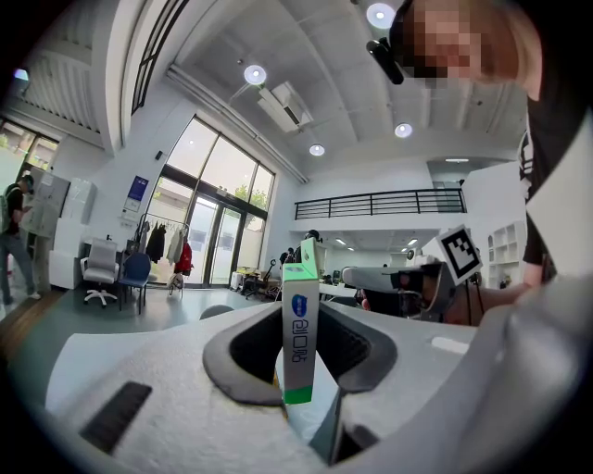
Which is the closer of the two, the spot at (283, 221) or the spot at (244, 197)? Tell me briefly.
It's the spot at (244, 197).
From this vantage point, how far off is the spot at (200, 195)? In metres, please. Tell me briefly.
Roughly 3.15 meters.
Of the spot at (259, 206) and the spot at (176, 199), which lies nearer to the camera? Tell me briefly.
That would be the spot at (176, 199).
Checking: how far is the spot at (182, 201) from my camera right now? In metres, please. Tell me briefly.
The spot at (182, 201) sits about 2.76 meters away.
For this image, determine the depth of the spot at (344, 256). In metres, please. Tell me briefly.
It's 6.60 meters away.
